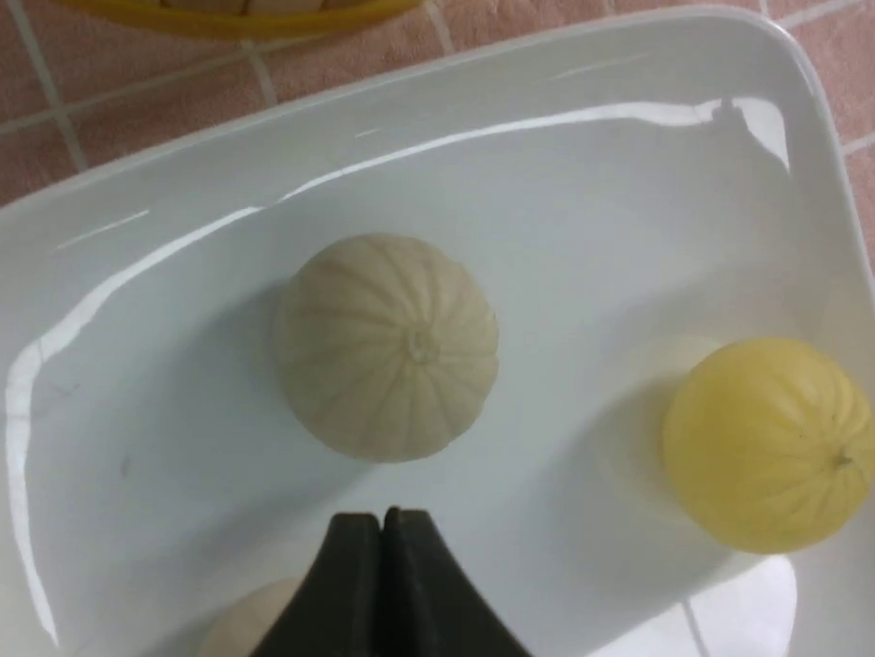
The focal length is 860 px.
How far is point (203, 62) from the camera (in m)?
0.21
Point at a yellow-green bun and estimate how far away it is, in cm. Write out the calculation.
Location: (772, 444)
Edge pixels: (692, 368), (846, 522)
Span in pixels = √((846 - 692)² + (522 - 368)²) = 218 px
Physical span ≈ 5.1 cm
Distance = focal length × physical span / span in pixels = 860 × 5.1 / 218 = 20.1 cm
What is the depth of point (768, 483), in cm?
20.3
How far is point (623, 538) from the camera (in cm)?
23.5
